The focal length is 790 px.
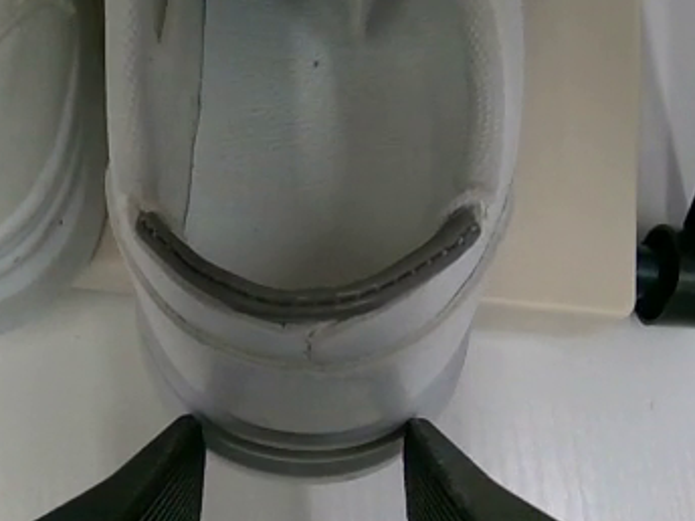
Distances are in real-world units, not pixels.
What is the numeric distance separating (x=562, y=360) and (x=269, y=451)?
102 millimetres

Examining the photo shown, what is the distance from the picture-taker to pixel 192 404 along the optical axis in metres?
0.14

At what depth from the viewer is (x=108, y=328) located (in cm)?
20.5

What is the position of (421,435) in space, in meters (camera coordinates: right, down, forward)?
(0.013, 0.030, 0.134)

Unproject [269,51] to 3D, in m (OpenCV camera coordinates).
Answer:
(-0.017, -0.046, 0.179)

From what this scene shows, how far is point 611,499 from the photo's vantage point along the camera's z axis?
0.679ft

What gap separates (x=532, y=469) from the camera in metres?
0.21

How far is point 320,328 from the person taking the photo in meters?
0.11

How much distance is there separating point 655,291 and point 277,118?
0.347 feet

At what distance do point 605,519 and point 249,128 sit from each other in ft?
0.45

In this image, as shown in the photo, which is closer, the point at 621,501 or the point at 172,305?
the point at 172,305

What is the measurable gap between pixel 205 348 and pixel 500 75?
6.1 centimetres

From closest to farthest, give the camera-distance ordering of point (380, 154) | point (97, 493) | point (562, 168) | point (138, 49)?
point (97, 493) → point (138, 49) → point (380, 154) → point (562, 168)

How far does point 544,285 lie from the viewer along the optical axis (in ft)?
0.63

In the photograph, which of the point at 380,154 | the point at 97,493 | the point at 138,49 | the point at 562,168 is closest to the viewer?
the point at 97,493

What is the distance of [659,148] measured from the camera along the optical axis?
23.3 centimetres

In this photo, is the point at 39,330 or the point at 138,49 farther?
the point at 39,330

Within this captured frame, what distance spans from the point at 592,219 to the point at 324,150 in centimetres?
7.0

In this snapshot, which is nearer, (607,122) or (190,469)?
(190,469)

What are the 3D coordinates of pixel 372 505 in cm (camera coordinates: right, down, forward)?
(0.7, 6.4, 20.1)

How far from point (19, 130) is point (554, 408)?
14.8 centimetres

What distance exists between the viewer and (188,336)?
0.12 m

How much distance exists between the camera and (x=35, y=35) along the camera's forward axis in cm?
14.0
